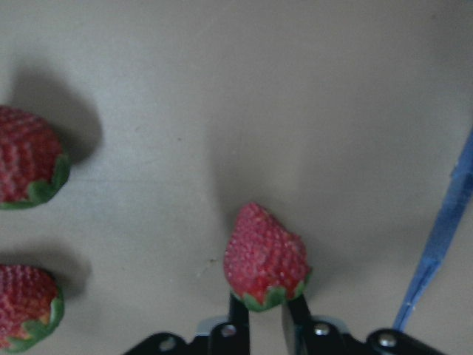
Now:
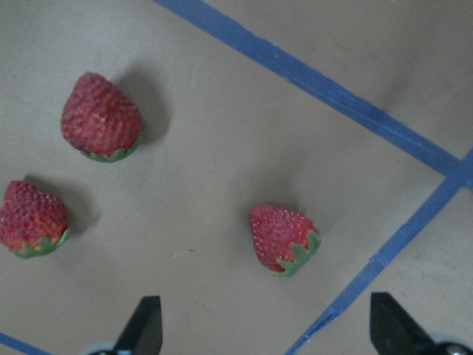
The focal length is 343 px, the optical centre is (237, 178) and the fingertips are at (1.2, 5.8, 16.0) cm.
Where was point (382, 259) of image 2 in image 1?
[469, 168]
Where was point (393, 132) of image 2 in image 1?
out of view
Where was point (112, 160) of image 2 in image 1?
[38, 200]
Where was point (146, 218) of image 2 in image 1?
[141, 246]
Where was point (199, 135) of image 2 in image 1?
[141, 119]
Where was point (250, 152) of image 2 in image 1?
[217, 107]
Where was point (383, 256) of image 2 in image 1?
[468, 164]
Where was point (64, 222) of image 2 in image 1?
[48, 291]
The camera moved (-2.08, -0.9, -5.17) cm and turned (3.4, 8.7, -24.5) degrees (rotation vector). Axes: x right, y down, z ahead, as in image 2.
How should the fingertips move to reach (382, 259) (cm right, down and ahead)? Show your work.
In image 1: (469, 168)
Lens distortion: small
Corrected for the turn = (469, 168) rotated by (-3.4, -8.7, 24.5) degrees = (383, 267)
Parallax in y = 267 - 259 = 8 px, too small to triangulate
Estimated depth ≈ 18.7 cm
Right of the camera = (x - centre x) × depth / focal length = (382 - 237) × 18.7 / 343 = 7.9 cm
Down from the camera = (y - centre y) × depth / focal length = (259 - 178) × 18.7 / 343 = 4.4 cm
From the fingertips = (right, down, depth) - fingertips = (7.9, 4.4, 18.7) - (1.2, 5.8, 16.0) = (6.7, -1.4, 2.7) cm
Between the fingers? no
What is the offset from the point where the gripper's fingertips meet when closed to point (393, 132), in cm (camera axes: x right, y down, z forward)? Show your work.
In image 1: out of view, so can't triangulate
Estimated depth ≈ 15.9 cm
Right of the camera = (x - centre x) × depth / focal length = (393 - 237) × 15.9 / 343 = 7.2 cm
Down from the camera = (y - centre y) × depth / focal length = (132 - 178) × 15.9 / 343 = -2.1 cm
From the fingertips = (right, down, depth) - fingertips = (7.2, -2.1, 15.9) - (1.2, 5.8, 16.0) = (6.0, -7.9, -0.1) cm
Between the fingers? no
